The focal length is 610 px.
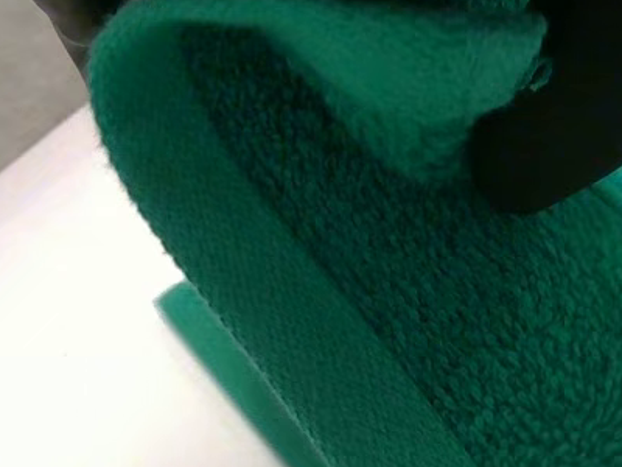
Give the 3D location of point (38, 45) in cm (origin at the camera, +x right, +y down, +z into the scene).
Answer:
(-26.0, -17.9, 60.7)

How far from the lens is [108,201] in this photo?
0.412 meters

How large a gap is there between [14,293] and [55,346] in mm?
99

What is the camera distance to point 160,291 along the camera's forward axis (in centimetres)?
29.2

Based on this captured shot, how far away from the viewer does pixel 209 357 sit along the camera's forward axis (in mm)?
237

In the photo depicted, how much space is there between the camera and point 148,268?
1.034ft

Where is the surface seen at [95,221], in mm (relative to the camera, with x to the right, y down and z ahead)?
(-136, -7, 400)

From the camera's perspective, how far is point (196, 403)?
22.2cm

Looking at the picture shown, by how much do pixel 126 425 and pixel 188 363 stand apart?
32 millimetres

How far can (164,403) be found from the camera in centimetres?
23.3

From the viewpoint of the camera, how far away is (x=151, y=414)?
0.764 feet

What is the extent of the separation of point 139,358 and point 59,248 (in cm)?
16.9

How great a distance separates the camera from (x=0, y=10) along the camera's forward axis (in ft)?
1.919

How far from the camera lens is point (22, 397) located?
0.975ft

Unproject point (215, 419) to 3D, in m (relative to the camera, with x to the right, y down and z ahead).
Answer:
(-0.032, 0.063, 0.211)
